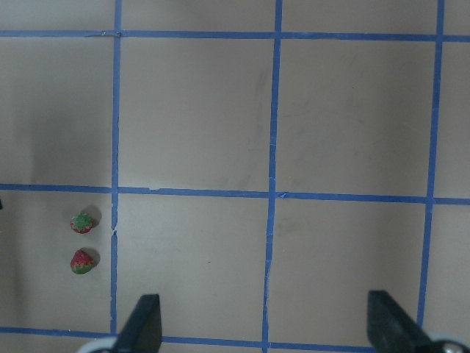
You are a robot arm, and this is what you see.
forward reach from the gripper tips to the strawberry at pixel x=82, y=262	346 millimeters
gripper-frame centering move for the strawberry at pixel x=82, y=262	left: 249 millimeters, down: 109 millimeters
